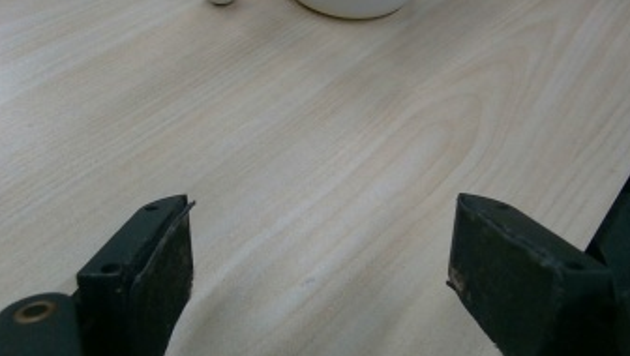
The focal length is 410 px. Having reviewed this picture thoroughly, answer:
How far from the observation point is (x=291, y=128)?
0.158 m

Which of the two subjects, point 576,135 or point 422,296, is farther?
point 576,135

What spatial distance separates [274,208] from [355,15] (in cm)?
10.8

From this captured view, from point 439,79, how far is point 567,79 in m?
0.059

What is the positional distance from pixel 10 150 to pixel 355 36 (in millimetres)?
149

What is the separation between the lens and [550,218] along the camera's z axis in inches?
5.77

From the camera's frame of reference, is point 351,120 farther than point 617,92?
No

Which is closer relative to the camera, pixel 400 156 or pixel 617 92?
pixel 400 156

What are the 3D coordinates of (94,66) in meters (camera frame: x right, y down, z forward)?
(-0.093, -0.047, 0.166)

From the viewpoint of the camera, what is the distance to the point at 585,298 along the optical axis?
0.066 m

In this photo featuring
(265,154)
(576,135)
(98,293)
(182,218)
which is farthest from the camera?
(576,135)

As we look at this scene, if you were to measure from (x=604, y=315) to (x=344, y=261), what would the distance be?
0.072 meters

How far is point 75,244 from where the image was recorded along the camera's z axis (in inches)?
4.80

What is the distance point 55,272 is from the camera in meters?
0.116

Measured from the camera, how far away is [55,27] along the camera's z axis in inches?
6.98

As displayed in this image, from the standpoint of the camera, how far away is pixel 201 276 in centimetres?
12.1

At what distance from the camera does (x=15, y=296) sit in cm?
11.1

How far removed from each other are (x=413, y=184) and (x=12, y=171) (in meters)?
0.141

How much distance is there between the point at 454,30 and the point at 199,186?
142 millimetres

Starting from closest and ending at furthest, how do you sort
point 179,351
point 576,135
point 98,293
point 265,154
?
point 98,293 → point 179,351 → point 265,154 → point 576,135

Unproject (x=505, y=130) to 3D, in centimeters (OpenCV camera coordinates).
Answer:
(7.6, -1.9, 16.8)

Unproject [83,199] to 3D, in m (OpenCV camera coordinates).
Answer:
(-0.078, 0.007, 0.131)

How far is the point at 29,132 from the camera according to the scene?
0.144 m
